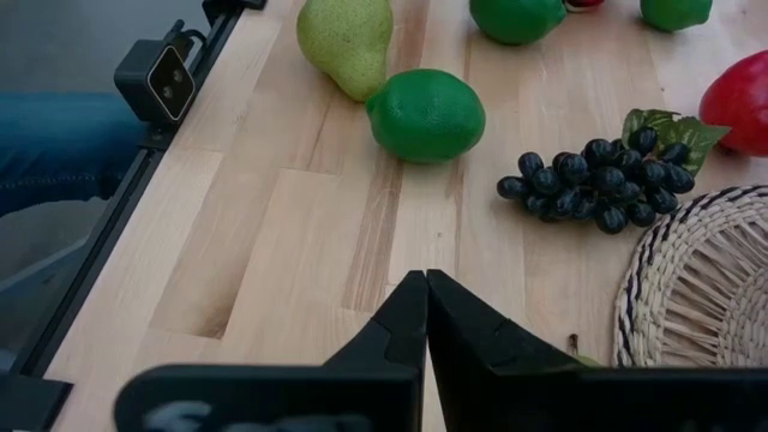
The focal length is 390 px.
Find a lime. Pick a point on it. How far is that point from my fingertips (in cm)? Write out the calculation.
Where the fingertips would meet: pixel (423, 284), depth ≈ 10.9 cm
Lime: pixel (425, 109), depth ≈ 26.1 cm
Forward = object depth − fingertip depth = 26.1 − 10.9 = 15.2 cm
Right of the fingertips ≈ 1.6 cm
Down from the fingertips ≈ -9.1 cm
Distance = √(forward² + right² + down²) = √(15.2² + 1.6² + (-9.1)²) = 17.8 cm
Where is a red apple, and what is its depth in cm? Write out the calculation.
Position in the image: (735, 101)
Edge pixels: (733, 65), (733, 149)
Size in the image = 149 − 65 = 84 px
Physical size ≈ 6.6 cm
Depth = focal length × physical size / size in the image = 390 × 6.6 / 84 = 30.6 cm
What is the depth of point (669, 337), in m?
0.248
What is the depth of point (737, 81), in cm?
30.0
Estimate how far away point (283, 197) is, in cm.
28.4
